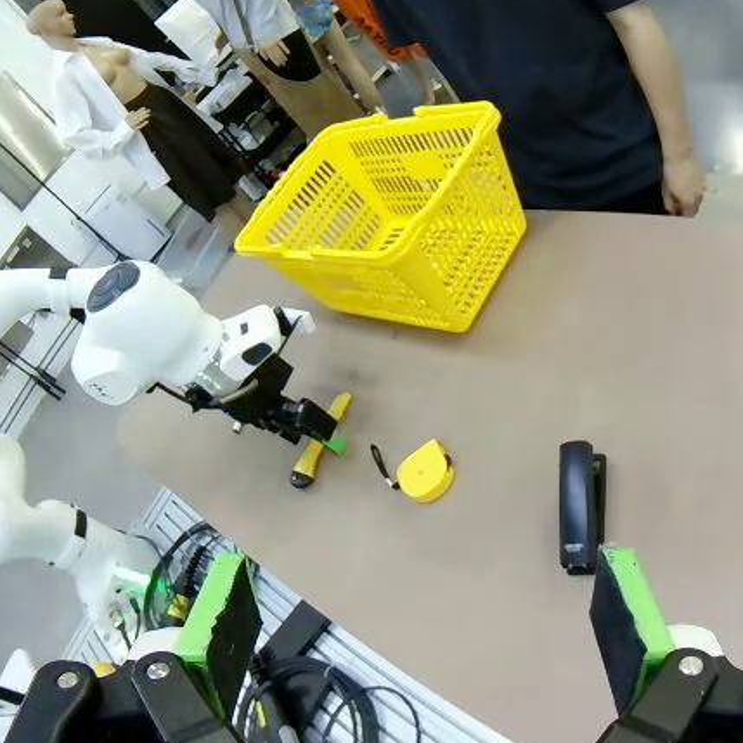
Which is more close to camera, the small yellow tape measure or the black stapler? The black stapler
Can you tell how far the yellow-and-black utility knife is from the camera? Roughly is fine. 79cm
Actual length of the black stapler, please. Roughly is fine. 12cm
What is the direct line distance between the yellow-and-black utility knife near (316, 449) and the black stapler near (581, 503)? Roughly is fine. 38cm
